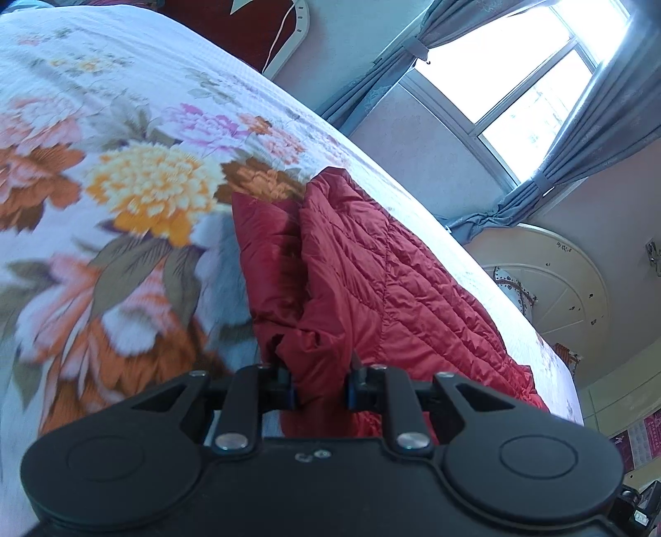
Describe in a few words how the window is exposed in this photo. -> overexposed, bright white
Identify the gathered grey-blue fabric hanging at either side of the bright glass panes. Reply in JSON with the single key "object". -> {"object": "curtains"}
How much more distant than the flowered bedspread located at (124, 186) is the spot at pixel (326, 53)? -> 918 millimeters
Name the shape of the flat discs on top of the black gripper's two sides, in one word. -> round
